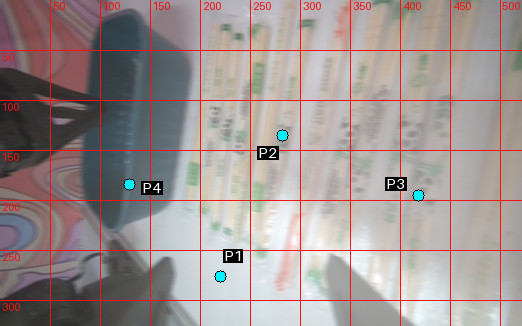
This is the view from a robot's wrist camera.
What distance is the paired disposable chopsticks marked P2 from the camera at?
165 mm.
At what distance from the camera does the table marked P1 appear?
212 mm.
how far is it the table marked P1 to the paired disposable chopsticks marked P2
166 mm.
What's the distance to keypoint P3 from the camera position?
113 mm.
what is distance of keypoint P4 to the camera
205 mm.
